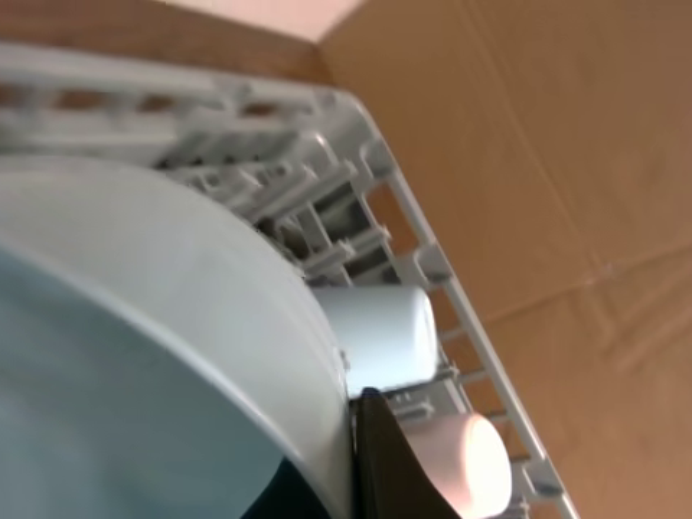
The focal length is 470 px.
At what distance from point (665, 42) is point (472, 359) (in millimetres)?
327

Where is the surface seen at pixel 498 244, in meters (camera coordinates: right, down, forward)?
(0.172, -0.017, 0.530)

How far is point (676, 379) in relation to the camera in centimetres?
47.1

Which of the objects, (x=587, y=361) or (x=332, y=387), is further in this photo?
(x=587, y=361)

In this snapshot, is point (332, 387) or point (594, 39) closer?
point (332, 387)

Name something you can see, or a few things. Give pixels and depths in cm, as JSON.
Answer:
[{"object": "white cup", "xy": [379, 339], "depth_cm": 27.2}]

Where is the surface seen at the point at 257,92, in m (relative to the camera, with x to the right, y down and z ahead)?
(-0.051, -0.097, 0.271)

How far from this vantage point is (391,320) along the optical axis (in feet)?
0.901

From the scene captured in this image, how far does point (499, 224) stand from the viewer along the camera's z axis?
1.715 feet

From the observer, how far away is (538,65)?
463 mm

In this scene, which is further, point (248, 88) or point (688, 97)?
point (688, 97)

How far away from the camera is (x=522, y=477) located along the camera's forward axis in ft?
1.236

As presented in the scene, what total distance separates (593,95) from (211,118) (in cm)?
36.9

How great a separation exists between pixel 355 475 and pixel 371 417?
0.046ft

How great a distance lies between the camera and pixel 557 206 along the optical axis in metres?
0.487

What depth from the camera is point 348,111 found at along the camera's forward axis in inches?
14.25

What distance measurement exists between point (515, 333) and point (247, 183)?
361mm

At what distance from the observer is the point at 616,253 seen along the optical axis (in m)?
0.470
